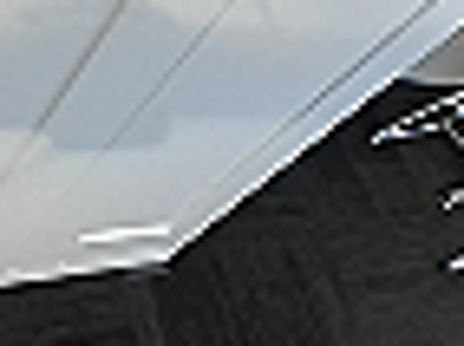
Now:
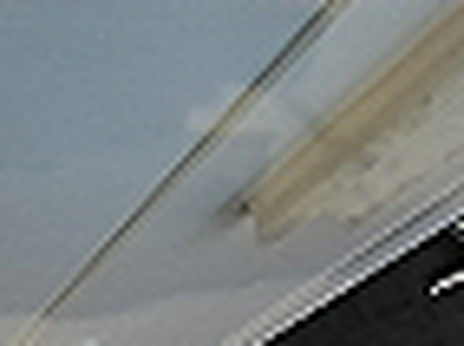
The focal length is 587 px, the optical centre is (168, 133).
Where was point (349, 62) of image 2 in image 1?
out of view
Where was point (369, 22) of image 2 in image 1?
out of view
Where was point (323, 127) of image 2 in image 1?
out of view
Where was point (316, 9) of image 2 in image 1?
out of view
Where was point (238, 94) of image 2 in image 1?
out of view
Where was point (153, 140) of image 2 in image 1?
out of view
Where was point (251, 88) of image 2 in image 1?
out of view
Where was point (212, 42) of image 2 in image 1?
out of view
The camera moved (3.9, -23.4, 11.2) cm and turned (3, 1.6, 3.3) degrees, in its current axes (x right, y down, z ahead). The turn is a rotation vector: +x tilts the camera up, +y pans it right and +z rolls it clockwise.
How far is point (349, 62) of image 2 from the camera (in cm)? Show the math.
In image 1: out of view, so can't triangulate
Depth ≈ 25.4 cm
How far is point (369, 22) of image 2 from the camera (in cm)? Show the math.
In image 1: out of view, so can't triangulate
Depth ≈ 23.6 cm
